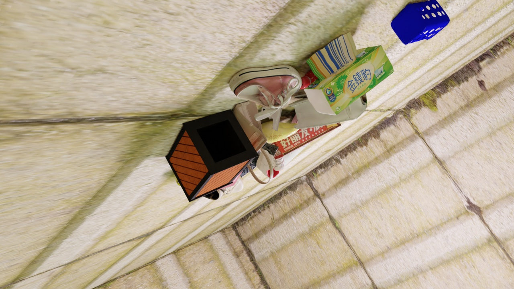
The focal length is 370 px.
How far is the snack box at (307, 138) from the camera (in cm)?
126.4
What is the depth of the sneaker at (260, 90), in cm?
84.8
